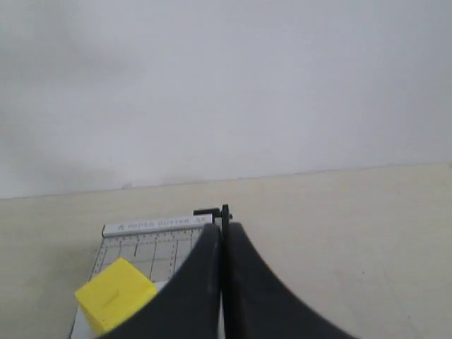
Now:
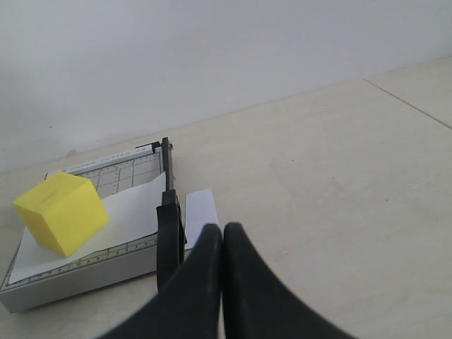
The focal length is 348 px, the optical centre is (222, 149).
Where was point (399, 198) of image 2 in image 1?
out of view
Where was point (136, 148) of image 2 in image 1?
[195, 215]
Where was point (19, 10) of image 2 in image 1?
[99, 52]
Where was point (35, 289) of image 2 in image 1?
out of view
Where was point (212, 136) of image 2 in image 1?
[273, 204]
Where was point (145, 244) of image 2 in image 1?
out of view
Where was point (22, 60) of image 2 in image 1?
[94, 98]
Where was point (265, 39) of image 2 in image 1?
[350, 109]
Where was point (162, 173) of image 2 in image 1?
hidden
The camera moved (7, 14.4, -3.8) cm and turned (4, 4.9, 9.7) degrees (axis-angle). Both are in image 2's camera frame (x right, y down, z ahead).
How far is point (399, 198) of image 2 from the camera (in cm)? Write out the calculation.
Match in image 1: out of view, so can't triangulate
Depth by eye ~ 39.6 cm
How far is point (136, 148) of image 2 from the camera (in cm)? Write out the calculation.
Match in image 1: (195, 215)
Lens distortion: small
Without the rotation = (195, 215) rotated by (-4, -4.9, -9.7) degrees = (178, 247)
Disparity in y = 247 - 148 = 99 px
Pixels from centre = 247 - 149 = 98 px
Depth = (focal length * move down - pixels from centre * move ahead) / disparity = (348 * 14.4 - 98 * (-3.8)) / 99 = (5011.2 - (-372.4)) / 99 = 5383.6 / 99 = 54.4 cm
